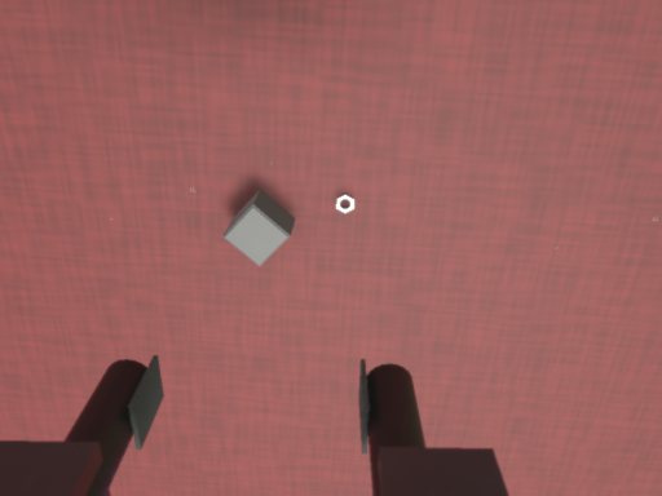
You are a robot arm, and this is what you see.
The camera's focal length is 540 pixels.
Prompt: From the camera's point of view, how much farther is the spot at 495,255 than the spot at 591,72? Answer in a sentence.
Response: Measured from the camera, the spot at 495,255 sits behind the spot at 591,72 by 0.049m.

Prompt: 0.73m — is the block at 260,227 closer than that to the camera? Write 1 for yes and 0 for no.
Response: 1

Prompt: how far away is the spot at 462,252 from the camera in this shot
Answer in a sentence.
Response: The spot at 462,252 has a depth from the camera of 0.336m.

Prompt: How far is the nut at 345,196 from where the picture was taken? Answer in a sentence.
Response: Relative to the camera, the nut at 345,196 sits at a depth of 0.318m.

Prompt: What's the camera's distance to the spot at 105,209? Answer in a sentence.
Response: From the viewpoint of this photo, the spot at 105,209 is 0.336m away.

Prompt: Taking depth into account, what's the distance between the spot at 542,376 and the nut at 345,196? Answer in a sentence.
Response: The direct distance between the spot at 542,376 and the nut at 345,196 works out to 0.189m.

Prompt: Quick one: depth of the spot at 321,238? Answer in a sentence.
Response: The spot at 321,238 appears at a camera distance of 0.337m.

